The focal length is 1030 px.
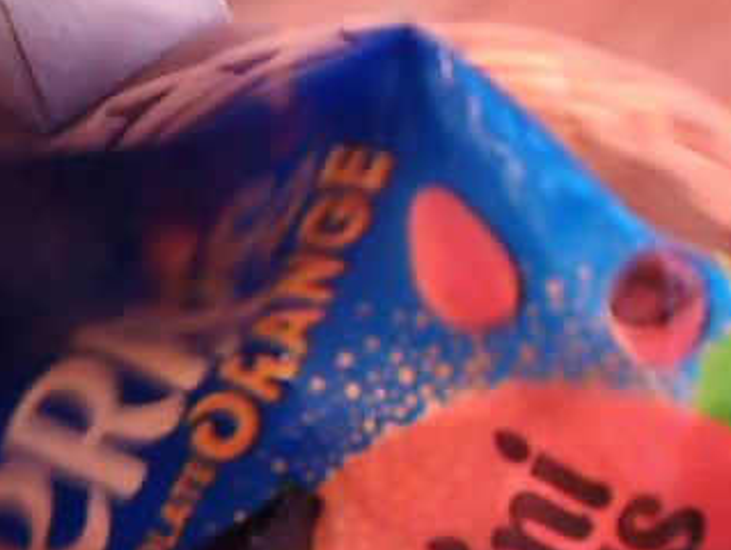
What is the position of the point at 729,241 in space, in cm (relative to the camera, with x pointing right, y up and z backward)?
(6.6, 0.6, -18.2)

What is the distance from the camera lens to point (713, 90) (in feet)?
1.23

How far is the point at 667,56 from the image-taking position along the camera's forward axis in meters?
0.40

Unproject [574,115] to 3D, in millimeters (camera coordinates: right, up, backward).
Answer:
(44, 34, -218)

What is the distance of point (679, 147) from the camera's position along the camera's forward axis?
0.20 metres

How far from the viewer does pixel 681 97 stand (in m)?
0.21

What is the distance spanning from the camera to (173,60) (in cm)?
46.5

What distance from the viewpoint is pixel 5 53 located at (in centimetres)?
42.4

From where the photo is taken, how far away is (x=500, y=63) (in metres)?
0.23

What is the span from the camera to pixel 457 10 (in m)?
0.45

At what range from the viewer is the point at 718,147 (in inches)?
7.54
